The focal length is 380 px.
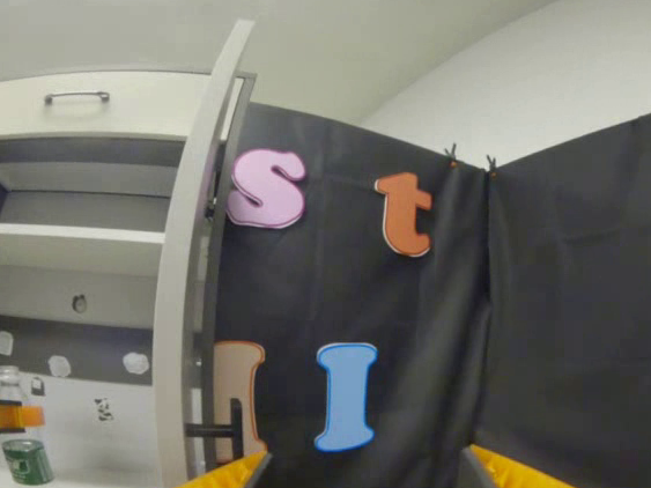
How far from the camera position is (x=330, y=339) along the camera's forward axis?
33.59 inches

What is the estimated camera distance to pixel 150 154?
0.501 meters

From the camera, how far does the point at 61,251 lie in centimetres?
43.6

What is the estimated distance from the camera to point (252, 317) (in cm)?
81.0

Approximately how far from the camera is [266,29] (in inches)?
66.46

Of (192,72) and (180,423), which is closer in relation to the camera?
(180,423)

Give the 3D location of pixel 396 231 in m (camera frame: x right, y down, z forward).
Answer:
(0.189, -0.040, 0.988)

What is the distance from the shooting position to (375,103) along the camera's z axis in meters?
2.411

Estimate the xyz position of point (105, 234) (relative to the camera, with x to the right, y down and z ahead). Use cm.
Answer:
(-26.3, -2.4, 39.1)

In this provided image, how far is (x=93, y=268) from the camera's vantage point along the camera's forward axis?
586mm

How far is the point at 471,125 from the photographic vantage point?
1533mm

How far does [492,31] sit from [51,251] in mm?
2128

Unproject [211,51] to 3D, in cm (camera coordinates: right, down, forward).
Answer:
(-65.6, -124.7, 177.3)

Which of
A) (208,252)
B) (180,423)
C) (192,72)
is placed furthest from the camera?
(192,72)

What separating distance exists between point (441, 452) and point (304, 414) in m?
0.446

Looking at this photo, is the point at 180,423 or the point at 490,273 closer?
the point at 180,423

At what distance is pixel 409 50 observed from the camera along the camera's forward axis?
1.836m

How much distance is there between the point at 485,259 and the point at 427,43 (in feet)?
4.980

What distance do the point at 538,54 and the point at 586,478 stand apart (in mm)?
1740

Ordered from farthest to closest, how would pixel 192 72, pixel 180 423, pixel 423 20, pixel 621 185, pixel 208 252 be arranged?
pixel 423 20
pixel 621 185
pixel 192 72
pixel 208 252
pixel 180 423

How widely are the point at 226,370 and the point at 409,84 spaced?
2.175 meters

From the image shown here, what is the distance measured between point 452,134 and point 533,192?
77.5 cm

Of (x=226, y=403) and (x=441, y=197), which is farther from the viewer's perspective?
(x=441, y=197)
